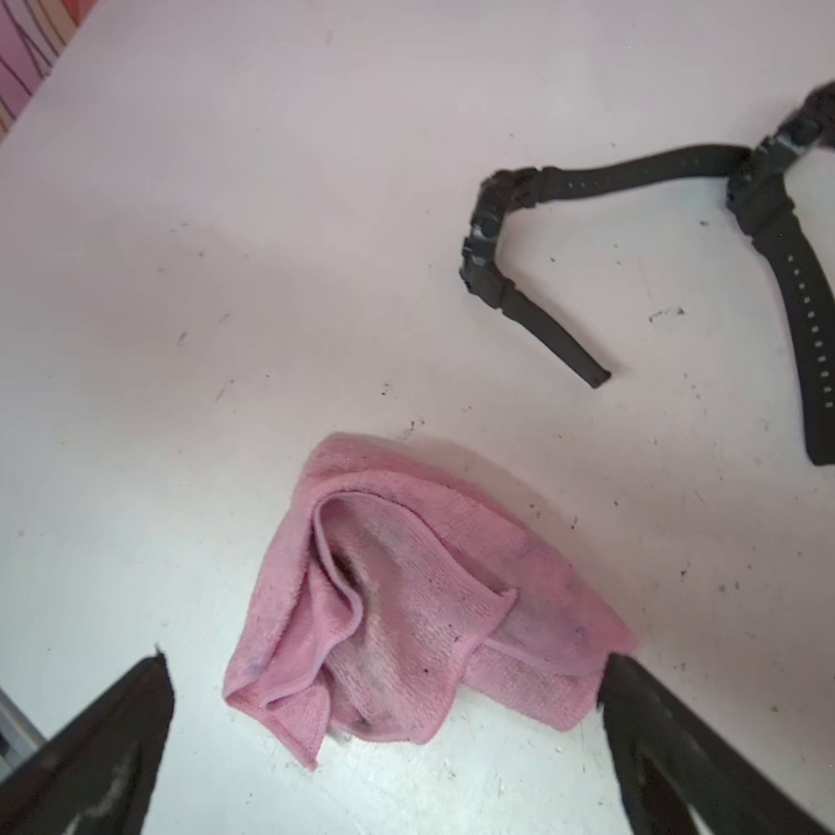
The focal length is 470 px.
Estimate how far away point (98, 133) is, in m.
0.429
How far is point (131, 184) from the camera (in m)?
0.397
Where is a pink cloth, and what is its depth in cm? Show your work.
Pixel: (410, 595)
Edge pixels: (262, 565), (582, 717)
Size in pixels = sqrt((582 - 262)^2 + (717 - 565)^2) = 354 px
Physical size ≈ 15.8 cm
Depth = focal length * physical size / size in pixels = 470 * 15.8 / 354 = 21.0 cm
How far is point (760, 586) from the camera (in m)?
0.206
